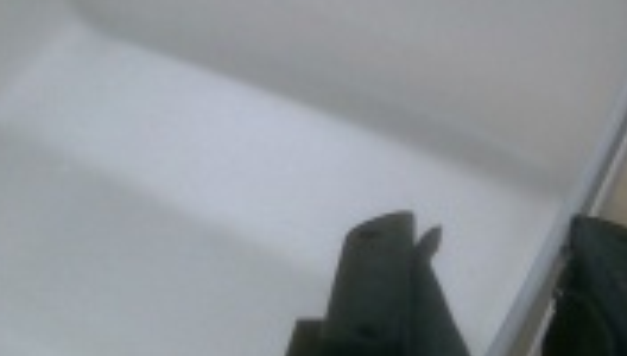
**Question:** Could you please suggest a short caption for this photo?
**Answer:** Dark gripper over an empty white bin

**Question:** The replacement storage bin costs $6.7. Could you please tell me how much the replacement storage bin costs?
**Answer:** $6.7

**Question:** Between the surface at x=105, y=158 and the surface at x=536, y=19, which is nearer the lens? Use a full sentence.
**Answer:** Depth-wise, of the surface at x=536, y=19 and the surface at x=105, y=158, the nearer is the surface at x=536, y=19.

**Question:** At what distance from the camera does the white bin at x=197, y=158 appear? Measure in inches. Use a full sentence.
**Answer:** The white bin at x=197, y=158 lies at roughly 11.8 inches from the camera.

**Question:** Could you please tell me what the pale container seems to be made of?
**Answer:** Smooth plastic, it seems

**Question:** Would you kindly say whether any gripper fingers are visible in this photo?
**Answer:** Yes, they are

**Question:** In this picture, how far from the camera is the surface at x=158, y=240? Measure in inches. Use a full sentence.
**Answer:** The surface at x=158, y=240 sits 11.1 inches from the camera.

